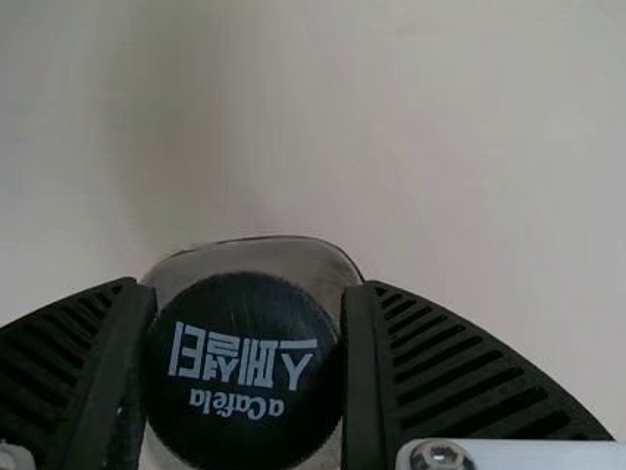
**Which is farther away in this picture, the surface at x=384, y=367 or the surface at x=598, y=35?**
The surface at x=598, y=35.

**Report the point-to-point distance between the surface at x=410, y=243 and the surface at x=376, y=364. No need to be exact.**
Approx. 17 cm.

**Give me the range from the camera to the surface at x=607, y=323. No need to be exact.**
Approx. 25 cm.

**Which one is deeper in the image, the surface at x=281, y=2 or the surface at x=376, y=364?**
The surface at x=281, y=2.

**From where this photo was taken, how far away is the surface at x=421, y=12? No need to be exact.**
Approx. 28 cm.

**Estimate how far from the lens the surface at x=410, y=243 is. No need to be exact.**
Approx. 26 cm.

